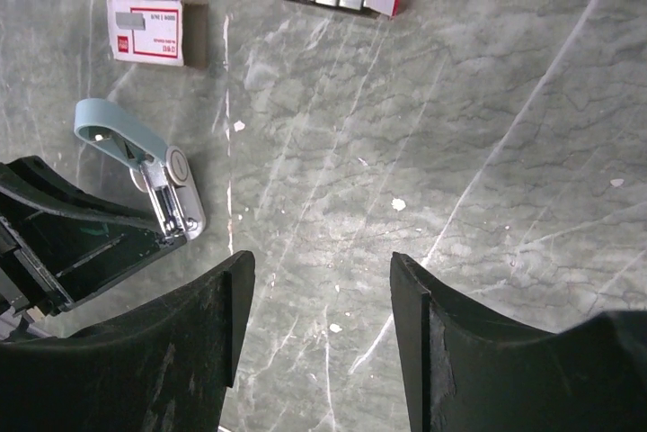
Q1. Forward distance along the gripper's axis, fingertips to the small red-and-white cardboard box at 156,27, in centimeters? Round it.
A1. about 15 centimeters

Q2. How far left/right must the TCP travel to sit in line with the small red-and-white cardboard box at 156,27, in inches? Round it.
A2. left by 4 inches

